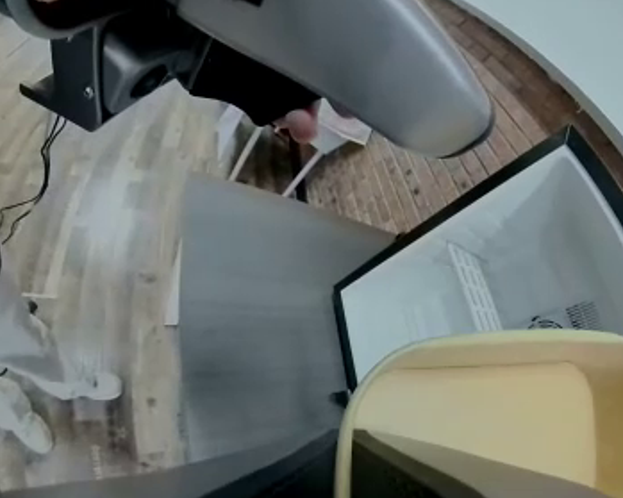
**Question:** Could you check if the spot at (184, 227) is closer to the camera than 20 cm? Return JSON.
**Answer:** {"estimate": false}

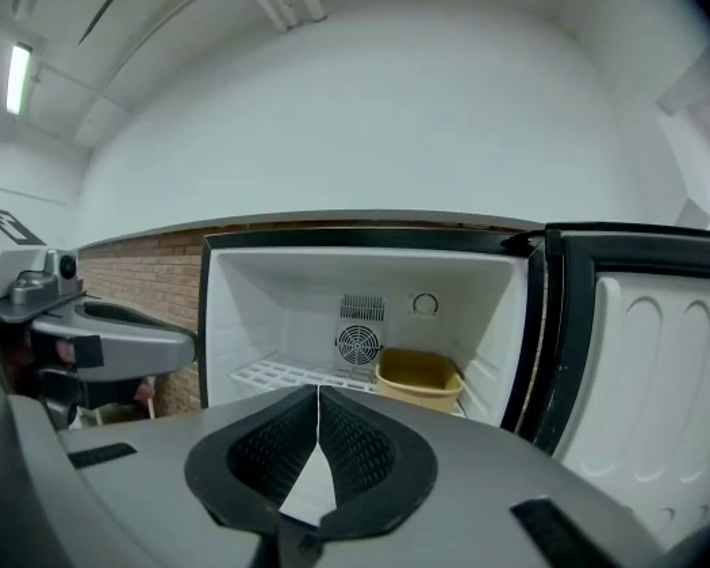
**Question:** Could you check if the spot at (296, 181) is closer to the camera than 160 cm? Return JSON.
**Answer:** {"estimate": true}

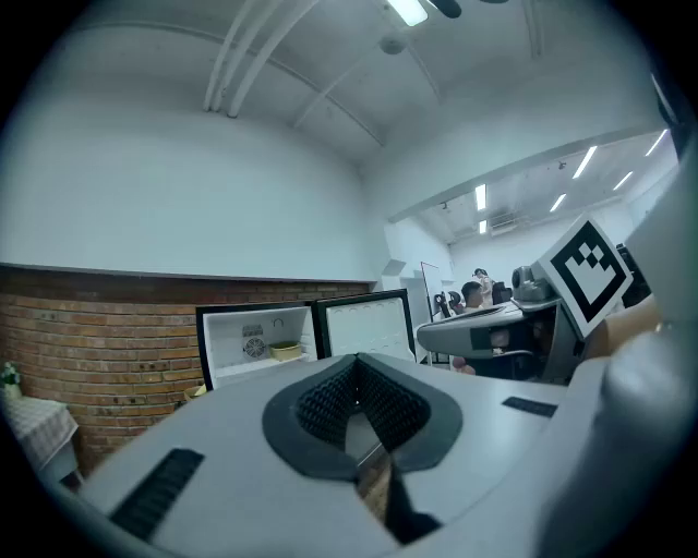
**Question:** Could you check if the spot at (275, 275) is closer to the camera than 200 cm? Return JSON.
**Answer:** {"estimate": true}

